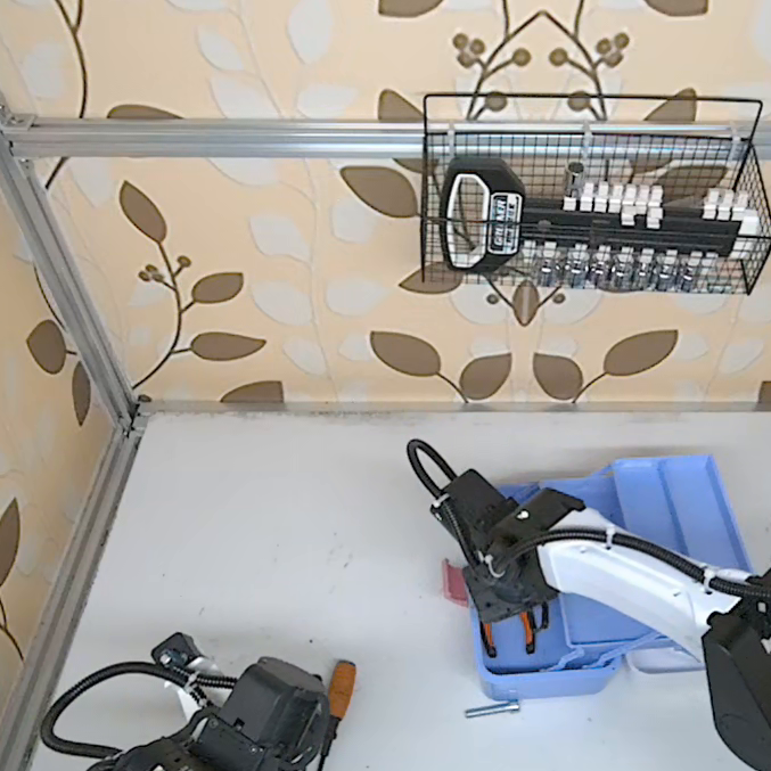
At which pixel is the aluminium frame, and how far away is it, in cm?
(123, 384), 123.0 cm
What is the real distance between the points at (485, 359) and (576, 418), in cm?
16.1
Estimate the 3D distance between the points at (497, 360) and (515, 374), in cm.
3.7
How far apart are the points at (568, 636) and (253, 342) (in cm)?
61.9
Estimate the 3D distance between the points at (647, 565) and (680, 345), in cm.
62.1
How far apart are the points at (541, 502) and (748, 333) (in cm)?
57.3
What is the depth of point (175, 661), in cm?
68.7
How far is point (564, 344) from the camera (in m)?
1.184
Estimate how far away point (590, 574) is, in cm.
67.3
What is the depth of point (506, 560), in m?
0.715
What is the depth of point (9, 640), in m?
0.996
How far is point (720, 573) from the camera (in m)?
0.616
